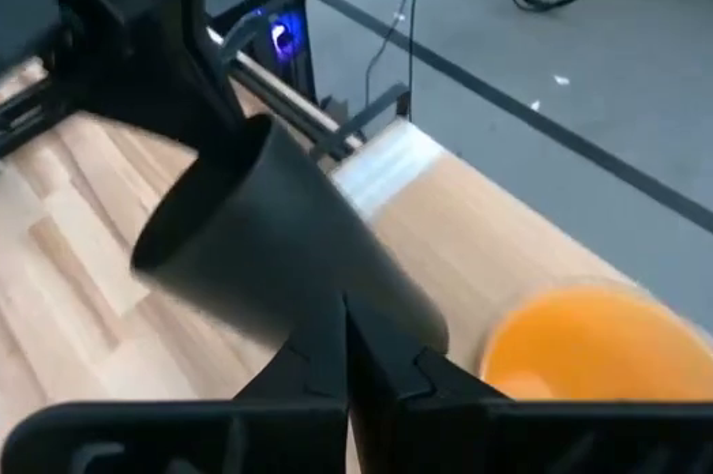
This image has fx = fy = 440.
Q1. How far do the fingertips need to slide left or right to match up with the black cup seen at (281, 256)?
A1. 0.019m to the left

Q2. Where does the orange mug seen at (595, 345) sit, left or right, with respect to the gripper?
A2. right

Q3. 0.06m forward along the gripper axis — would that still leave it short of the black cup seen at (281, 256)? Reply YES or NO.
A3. NO

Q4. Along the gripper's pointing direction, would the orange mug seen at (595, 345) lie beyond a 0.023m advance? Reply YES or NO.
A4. YES

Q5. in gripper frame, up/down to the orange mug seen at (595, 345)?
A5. 0.051m down

